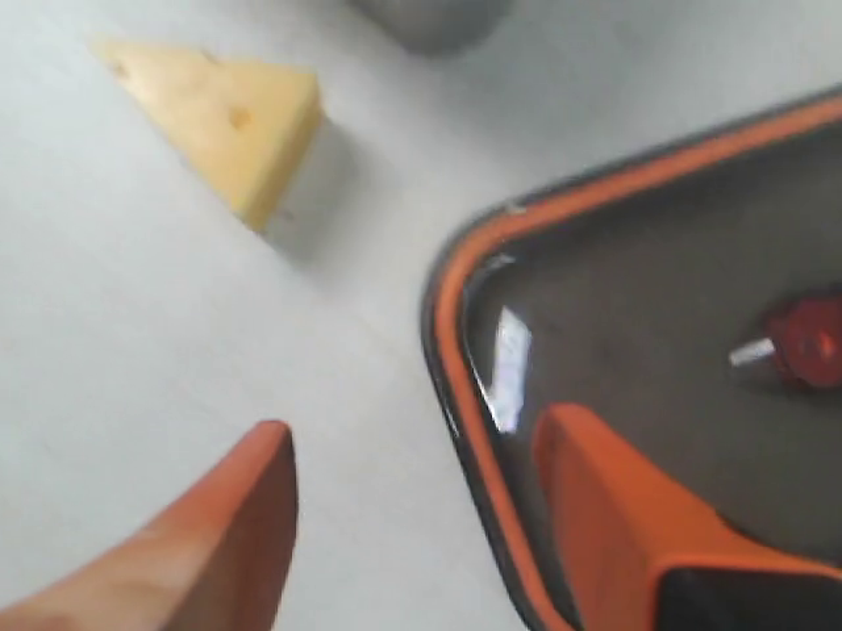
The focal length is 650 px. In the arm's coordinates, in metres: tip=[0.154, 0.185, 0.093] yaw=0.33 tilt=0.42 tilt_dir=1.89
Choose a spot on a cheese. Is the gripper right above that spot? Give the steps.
Cheese: at (244, 118)
Where the gripper would land: (415, 404)
Error right in the picture ≈ -0.053 m
Error up in the picture ≈ 0.088 m
Picture right, in the arm's axes = (cos(yaw), sin(yaw)) = (cos(0.33), sin(0.33)) = (0.946, 0.324)
Picture up, in the arm's axes = (-sin(yaw), cos(yaw)) = (-0.324, 0.946)
Move = error right · picture right + error up · picture up = -0.053 · (0.946, 0.324) + 0.088 · (-0.324, 0.946) = (-0.079, 0.066) m
New position = tip + move = (0.154, 0.185) + (-0.079, 0.066) = (0.075, 0.251) m
Length of the move = √((-0.079)² + 0.066²) = 0.103 m
Lined up (within 0.02 m)? 0.103 ≥ 0.02, so no
